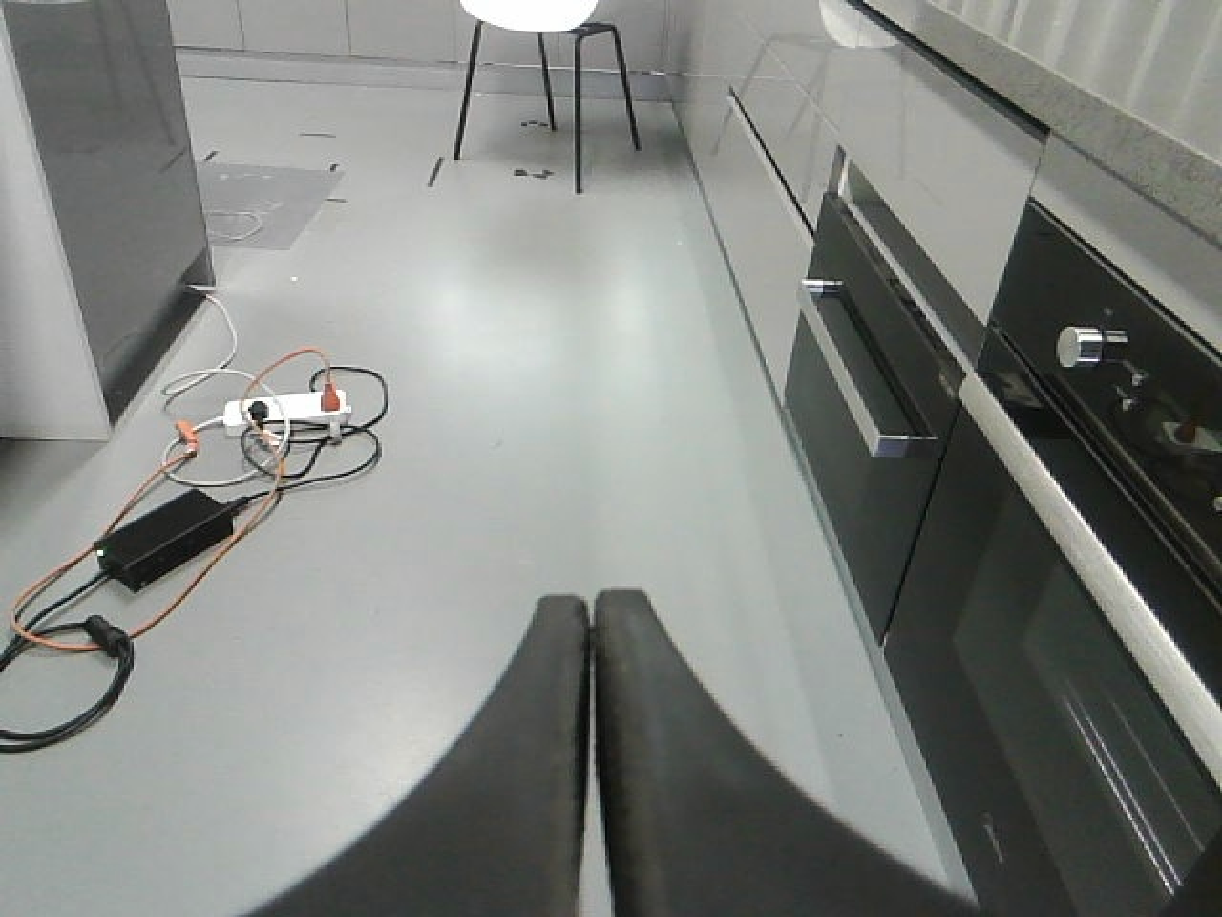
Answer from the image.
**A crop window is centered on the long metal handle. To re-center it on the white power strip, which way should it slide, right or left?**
left

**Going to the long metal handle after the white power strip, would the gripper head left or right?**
right

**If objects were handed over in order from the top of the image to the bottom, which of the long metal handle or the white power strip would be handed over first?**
the white power strip

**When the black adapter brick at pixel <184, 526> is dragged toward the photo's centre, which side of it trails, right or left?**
left

